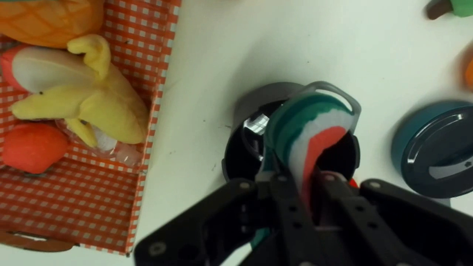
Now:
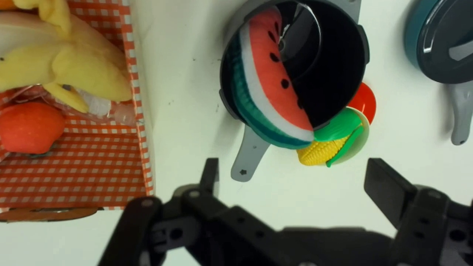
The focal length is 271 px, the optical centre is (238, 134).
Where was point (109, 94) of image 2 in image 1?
[120, 136]
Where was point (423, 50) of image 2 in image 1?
[407, 161]
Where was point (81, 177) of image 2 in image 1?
[67, 207]
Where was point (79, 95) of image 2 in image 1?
[92, 130]
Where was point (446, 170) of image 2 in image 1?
out of view
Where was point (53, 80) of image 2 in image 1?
[76, 116]
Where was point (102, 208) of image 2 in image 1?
[78, 244]
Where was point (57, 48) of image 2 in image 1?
[90, 92]
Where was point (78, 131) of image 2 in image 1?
[77, 158]
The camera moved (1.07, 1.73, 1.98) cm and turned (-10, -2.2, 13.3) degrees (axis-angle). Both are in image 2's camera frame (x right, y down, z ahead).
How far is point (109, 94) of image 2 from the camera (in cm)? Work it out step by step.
In image 1: (120, 136)
Lens distortion: small
Without the rotation = (120, 136) rotated by (10, 2.2, -13.3) degrees = (130, 115)
Parallax in x = 130 - 109 = 21 px
Pixels from centre = 130 - 238 = -108 px
Depth = (focal length × move right - pixels from centre × move ahead) / parallax = (271 × 1.07 - (-108) × 1.98) / 21 = (289.97 - (-213.84)) / 21 = 503.81 / 21 = 24.0 cm
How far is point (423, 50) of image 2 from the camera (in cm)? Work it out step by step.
In image 1: (407, 161)
Lens distortion: small
Without the rotation = (407, 161) rotated by (10, 2.2, -13.3) degrees = (420, 72)
Parallax in y = 72 - 50 = 22 px
Pixels from centre = 72 - 134 = -62 px
Depth = (focal length × move down - pixels from centre × move ahead) / parallax = (271 × 1.73 - (-62) × 1.98) / 22 = (468.83 - (-122.76)) / 22 = 591.59 / 22 = 26.9 cm
